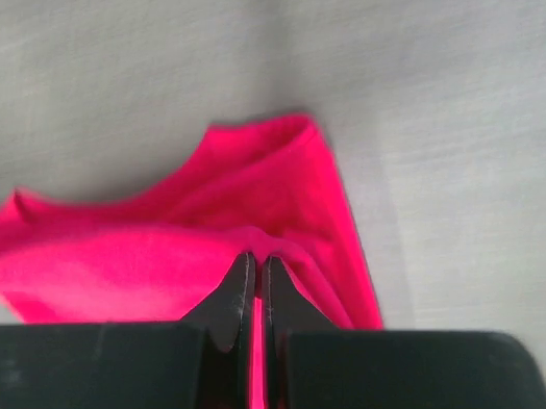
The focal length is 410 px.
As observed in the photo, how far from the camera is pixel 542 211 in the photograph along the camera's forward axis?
0.194m

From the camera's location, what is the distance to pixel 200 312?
0.088 m

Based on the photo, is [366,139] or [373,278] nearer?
[366,139]

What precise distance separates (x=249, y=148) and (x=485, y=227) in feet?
0.406

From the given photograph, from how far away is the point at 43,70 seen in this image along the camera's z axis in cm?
21.1

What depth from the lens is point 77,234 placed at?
0.224 metres

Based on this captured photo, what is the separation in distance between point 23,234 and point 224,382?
248 millimetres

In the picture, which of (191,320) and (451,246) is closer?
(191,320)

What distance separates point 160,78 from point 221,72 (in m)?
0.032

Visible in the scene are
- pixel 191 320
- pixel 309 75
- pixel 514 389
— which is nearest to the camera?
pixel 514 389

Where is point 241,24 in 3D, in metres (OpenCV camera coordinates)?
(-0.014, -0.080, 0.182)

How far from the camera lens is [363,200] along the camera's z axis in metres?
0.210

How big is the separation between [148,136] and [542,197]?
0.197 meters

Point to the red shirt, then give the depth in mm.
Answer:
(193,237), 205 mm

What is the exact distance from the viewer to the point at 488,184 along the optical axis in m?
0.193

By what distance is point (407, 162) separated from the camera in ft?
0.643

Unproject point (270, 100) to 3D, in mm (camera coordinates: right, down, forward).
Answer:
(-1, -49, 195)

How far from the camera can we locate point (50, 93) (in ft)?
0.711
